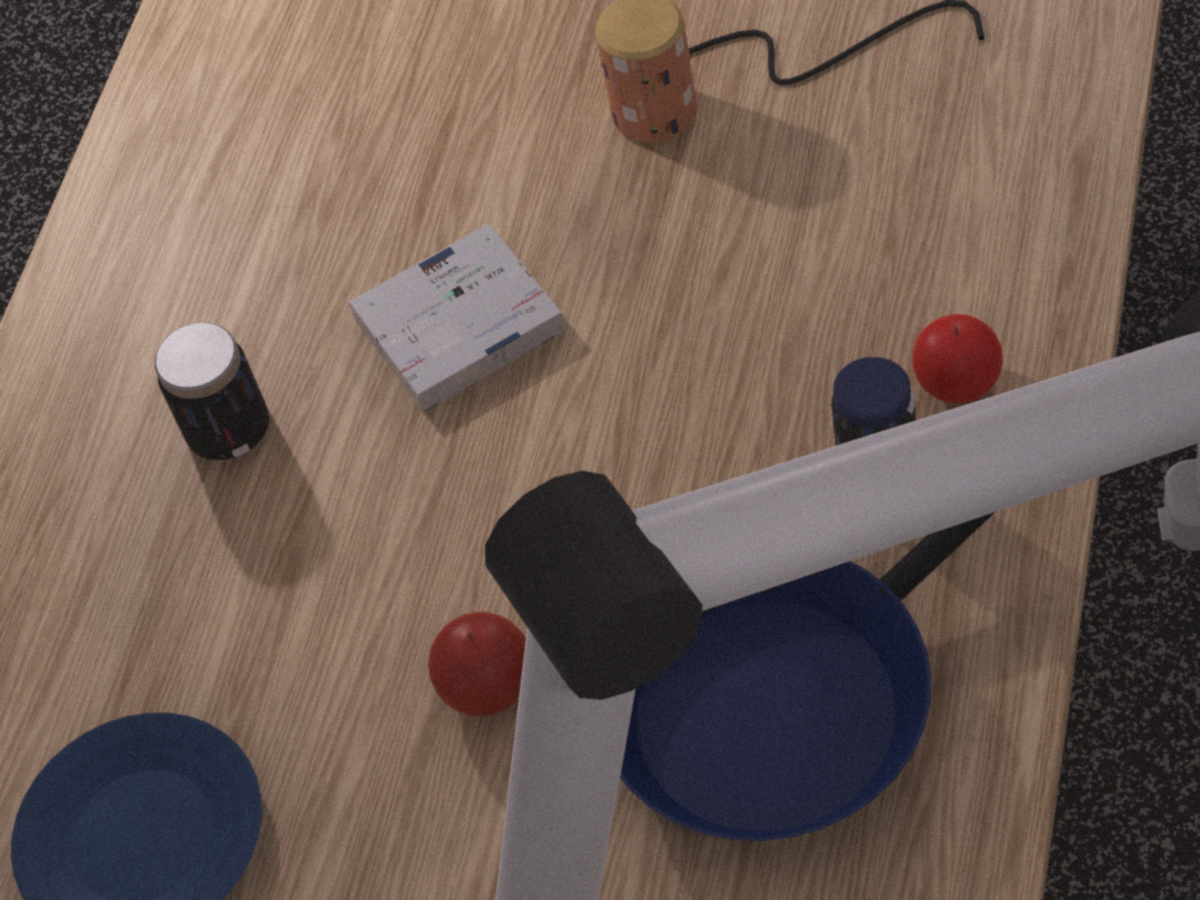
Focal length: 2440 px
The image puts the jar at (x=211, y=391) at a depth of 6.2 feet.
The z-distance from the camera to the can at (x=647, y=69) is 6.6 feet.
Between the surface at (x=367, y=247) and the pan at (x=789, y=703), the one closer to the camera is the pan at (x=789, y=703).
The box at (x=457, y=317) appears at a camera distance of 6.5 feet.
Of the surface at (x=841, y=408) and the surface at (x=1133, y=340), the one with the larger depth is the surface at (x=1133, y=340).
Looking through the camera, the surface at (x=483, y=519) is about 6.2 feet away.
The surface at (x=558, y=469) lies at roughly 6.3 feet from the camera.
